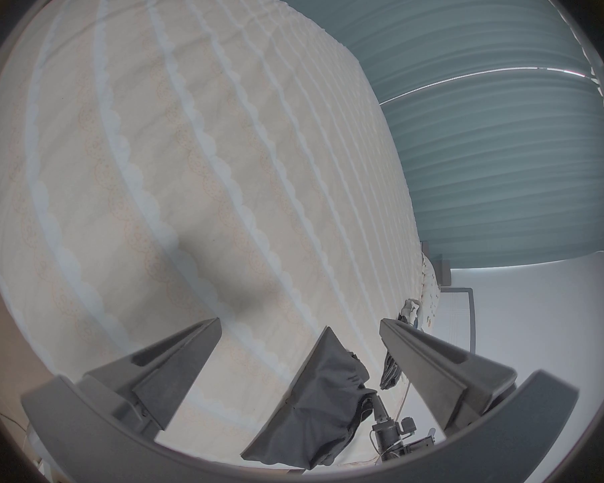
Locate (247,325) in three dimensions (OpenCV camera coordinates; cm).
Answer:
(-5.5, 8.5, 16.1)

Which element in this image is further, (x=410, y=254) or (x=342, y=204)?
(x=410, y=254)

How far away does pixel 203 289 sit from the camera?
134 millimetres

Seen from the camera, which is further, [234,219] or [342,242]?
[342,242]

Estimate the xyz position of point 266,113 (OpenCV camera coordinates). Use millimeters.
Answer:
(-47, -170, 196)

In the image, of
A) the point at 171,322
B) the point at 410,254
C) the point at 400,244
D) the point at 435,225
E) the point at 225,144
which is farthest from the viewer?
the point at 435,225

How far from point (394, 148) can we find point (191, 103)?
3.684 ft

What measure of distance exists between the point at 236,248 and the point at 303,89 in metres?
0.317

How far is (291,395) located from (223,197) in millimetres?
259

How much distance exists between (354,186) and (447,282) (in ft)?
5.516

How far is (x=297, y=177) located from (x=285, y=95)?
0.478ft

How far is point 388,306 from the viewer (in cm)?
49.3

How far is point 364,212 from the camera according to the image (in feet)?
1.291

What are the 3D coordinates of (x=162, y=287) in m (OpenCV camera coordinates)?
(-0.108, 0.036, 0.109)

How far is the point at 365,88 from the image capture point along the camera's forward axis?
0.658 metres

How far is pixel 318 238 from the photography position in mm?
257

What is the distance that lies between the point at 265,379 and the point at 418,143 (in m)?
1.631

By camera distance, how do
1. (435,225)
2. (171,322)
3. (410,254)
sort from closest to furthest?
(171,322) → (410,254) → (435,225)

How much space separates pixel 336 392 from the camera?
0.757 ft

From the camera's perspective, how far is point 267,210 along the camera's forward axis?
0.630ft

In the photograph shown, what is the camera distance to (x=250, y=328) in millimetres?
164

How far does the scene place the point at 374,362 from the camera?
1.363ft

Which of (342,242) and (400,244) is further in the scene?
(400,244)
